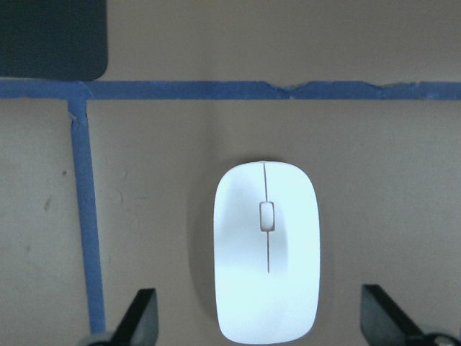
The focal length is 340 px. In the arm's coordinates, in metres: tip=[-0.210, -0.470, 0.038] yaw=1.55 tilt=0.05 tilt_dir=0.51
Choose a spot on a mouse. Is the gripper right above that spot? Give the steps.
Mouse: pixel (266, 226)
Spot straight below the gripper: (252, 273)
Gap right in the image ≈ 0.007 m
Gap up in the image ≈ 0.026 m
Image right, in the arm's axes = (cos(yaw), sin(yaw)) = (cos(1.55), sin(1.55)) = (0.021, 1.000)
Image up, in the arm's axes = (-sin(yaw), cos(yaw)) = (-1.000, 0.021)
Move = gap right × image right + gap up × image up = 0.007 × (0.021, 1.000) + 0.026 × (-1.000, 0.021) = (-0.026, 0.008) m
Target = tip + move = (-0.210, -0.470) + (-0.026, 0.008) = (-0.236, -0.462) m
Distance to move = √((-0.026)² + 0.008²) = 0.027 m
Lined up (within 0.02 m)? 0.027 ≥ 0.02, so no
